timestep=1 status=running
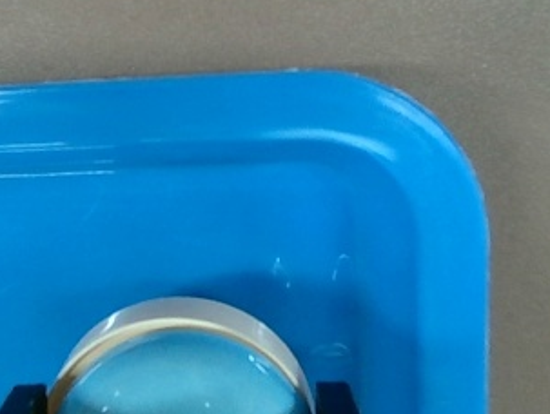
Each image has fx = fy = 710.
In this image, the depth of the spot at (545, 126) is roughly 173 millimeters.
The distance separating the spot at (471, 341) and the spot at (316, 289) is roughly 41 millimeters.
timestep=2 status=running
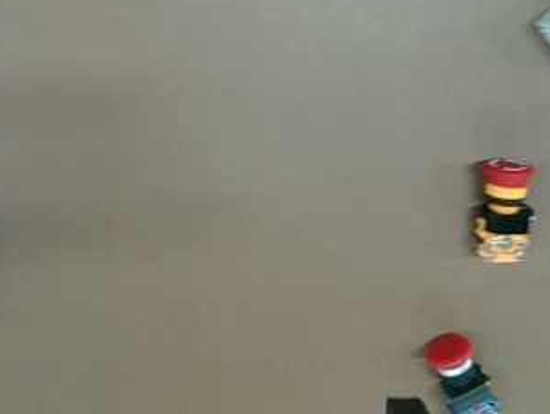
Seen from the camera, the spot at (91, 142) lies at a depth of 525 millimeters.
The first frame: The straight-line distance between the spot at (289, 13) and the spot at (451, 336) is 82 millimeters.
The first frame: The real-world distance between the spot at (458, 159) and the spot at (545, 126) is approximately 42 millimeters.
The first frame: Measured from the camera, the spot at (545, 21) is 167 millimeters away.
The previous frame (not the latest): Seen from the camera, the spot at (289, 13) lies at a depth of 167 millimeters.
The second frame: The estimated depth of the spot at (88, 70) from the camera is 510 millimeters.
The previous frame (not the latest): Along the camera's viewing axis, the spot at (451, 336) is 153 millimeters out.
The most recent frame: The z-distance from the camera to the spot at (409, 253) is 583 millimeters.
